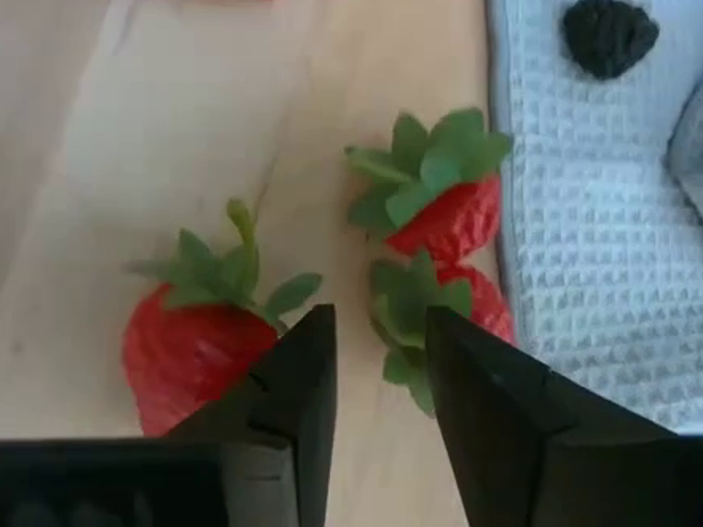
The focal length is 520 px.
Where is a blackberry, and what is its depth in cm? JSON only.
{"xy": [609, 32], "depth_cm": 15.4}
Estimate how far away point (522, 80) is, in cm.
15.4
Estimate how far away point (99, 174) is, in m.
0.112
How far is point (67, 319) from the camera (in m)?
0.109
